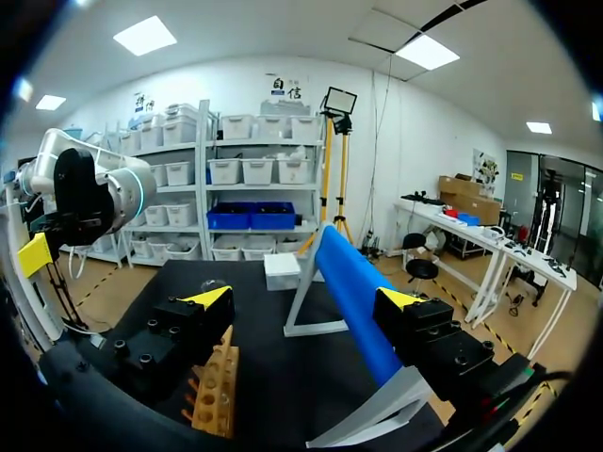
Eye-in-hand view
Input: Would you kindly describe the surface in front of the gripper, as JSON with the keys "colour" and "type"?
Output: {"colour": "black", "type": "tabletop"}
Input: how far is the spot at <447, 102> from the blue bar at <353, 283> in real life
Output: 394 cm.
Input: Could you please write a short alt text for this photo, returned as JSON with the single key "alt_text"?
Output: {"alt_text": "Wide-angle view from a robot gripper with yellow-tipped jaws in a bright workshop, with storage shelves along the far wall."}
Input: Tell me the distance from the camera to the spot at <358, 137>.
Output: 233 cm.
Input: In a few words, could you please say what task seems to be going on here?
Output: Possibly handling the wooden holder or blue roll; unclear.
